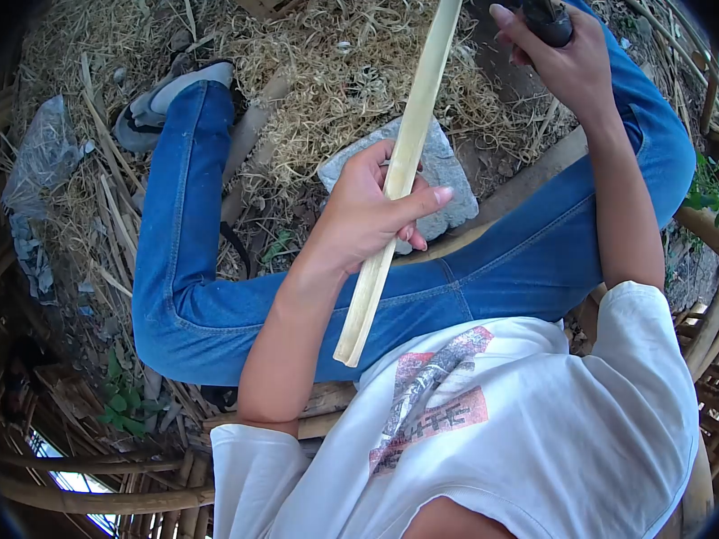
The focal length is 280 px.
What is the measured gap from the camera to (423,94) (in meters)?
0.220

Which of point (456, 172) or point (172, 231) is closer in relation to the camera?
point (172, 231)

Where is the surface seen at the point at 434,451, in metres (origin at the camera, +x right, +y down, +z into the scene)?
(0.054, 0.132, 0.164)

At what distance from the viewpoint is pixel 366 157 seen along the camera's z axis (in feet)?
0.722

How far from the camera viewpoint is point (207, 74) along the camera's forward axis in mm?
315

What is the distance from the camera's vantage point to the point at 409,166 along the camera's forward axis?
0.221m

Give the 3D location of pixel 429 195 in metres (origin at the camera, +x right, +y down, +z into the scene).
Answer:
(0.054, -0.058, 0.205)

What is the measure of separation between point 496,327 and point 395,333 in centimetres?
12.6

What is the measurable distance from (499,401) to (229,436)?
252mm

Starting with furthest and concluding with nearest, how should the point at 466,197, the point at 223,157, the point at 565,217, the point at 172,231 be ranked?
the point at 466,197
the point at 223,157
the point at 172,231
the point at 565,217

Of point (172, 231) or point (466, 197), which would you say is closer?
point (172, 231)

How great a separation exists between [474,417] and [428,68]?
318 mm

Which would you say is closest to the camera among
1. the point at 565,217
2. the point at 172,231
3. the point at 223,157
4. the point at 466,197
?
the point at 565,217

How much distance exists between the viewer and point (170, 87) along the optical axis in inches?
12.00

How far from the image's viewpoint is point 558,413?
14.2 centimetres

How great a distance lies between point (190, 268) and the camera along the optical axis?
306mm

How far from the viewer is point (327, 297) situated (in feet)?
0.786

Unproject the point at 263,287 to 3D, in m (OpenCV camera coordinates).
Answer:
(-0.113, 0.020, 0.313)

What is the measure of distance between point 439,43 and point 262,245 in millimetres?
483

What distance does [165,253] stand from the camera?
281mm

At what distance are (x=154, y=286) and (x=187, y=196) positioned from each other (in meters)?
0.120

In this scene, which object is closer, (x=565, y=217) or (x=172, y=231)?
(x=565, y=217)

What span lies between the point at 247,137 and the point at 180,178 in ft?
0.518
